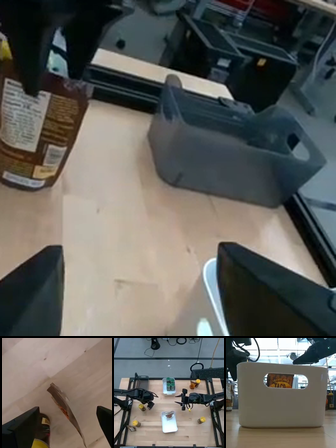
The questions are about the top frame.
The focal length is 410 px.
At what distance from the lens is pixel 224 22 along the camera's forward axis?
3.967 m

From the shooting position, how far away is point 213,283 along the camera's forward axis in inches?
12.11

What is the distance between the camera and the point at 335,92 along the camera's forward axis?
4.249m

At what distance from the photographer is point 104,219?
41.0 centimetres

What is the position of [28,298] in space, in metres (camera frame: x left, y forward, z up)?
(0.025, 0.069, -0.023)

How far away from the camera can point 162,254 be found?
40.8 cm

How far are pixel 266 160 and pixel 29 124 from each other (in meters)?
0.277

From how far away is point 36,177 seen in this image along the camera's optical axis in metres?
0.385

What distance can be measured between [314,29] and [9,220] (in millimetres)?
4567

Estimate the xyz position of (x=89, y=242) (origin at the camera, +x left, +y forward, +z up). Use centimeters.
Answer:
(7.4, 37.9, -7.0)

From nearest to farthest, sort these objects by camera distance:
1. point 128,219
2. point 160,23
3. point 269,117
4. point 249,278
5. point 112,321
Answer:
point 249,278 < point 112,321 < point 128,219 < point 269,117 < point 160,23

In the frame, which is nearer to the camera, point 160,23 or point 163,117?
point 163,117

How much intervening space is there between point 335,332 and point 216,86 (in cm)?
77.8

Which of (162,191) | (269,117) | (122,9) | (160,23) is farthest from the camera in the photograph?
(160,23)

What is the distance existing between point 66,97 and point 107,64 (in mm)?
371

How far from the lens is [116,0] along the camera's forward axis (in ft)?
1.129

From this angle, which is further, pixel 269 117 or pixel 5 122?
pixel 269 117

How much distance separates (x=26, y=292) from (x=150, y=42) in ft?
11.172

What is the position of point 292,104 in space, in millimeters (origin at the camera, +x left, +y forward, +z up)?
(-1027, 3761, 529)

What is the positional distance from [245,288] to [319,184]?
2920mm

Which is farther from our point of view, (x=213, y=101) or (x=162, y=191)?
(x=213, y=101)

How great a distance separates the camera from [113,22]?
1.169 feet

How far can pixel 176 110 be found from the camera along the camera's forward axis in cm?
48.4
